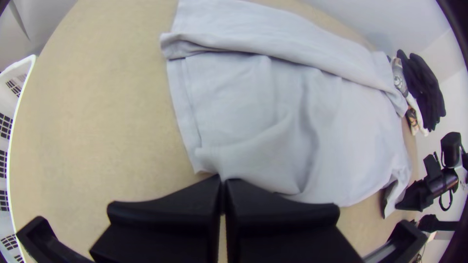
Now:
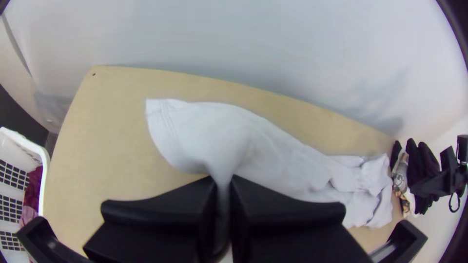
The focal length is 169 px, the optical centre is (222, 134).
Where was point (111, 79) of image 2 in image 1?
out of view
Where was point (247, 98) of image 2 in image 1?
out of view
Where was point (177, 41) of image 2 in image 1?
out of view
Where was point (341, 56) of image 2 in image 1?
out of view
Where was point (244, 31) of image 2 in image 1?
out of view
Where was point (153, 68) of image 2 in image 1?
out of view
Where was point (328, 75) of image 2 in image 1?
out of view
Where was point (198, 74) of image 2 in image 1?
out of view
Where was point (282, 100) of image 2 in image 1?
out of view
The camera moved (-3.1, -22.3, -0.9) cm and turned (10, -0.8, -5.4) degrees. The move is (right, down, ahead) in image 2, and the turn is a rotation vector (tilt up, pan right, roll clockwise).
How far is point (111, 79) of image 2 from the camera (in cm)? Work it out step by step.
In image 1: out of view, so can't triangulate
Depth ≈ 28.9 cm
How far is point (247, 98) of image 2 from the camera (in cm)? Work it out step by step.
In image 1: out of view, so can't triangulate
Depth ≈ 33.3 cm
